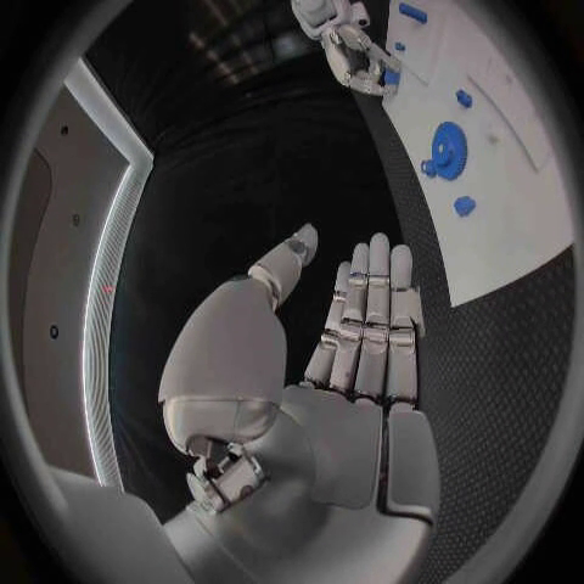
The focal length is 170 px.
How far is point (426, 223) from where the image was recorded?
8.93 inches

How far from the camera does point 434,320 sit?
0.698 ft

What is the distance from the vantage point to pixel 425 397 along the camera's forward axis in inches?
8.49

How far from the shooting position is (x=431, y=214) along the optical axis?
0.211 metres

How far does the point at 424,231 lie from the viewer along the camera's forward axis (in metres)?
0.236

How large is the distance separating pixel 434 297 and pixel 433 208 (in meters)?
0.117

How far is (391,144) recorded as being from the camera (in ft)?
0.931

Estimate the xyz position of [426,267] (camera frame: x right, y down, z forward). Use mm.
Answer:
(230, -36, 236)

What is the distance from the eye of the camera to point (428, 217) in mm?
217

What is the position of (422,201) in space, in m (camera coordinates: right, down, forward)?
(0.228, -0.131, 0.227)

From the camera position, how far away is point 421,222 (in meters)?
0.240

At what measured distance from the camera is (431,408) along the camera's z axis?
0.191 metres

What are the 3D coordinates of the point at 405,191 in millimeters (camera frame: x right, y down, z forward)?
(229, -168, 274)
